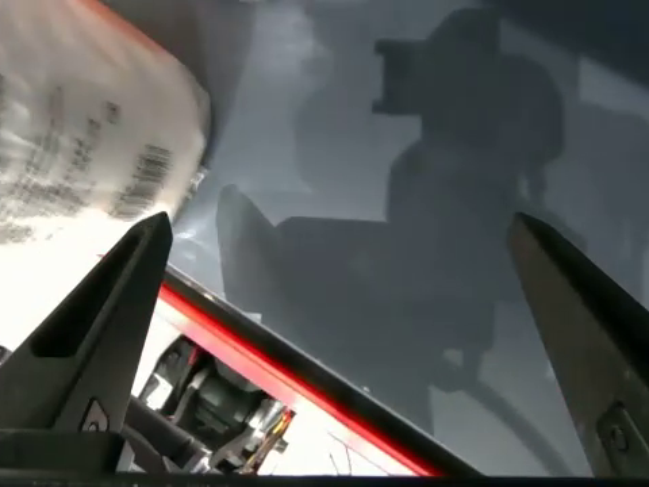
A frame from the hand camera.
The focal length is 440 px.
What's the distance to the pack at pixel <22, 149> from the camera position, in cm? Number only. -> 8.7
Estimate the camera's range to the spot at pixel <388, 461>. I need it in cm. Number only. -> 15.7
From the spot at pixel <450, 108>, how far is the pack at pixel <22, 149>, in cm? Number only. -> 12.2
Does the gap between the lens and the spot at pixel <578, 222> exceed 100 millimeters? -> Yes
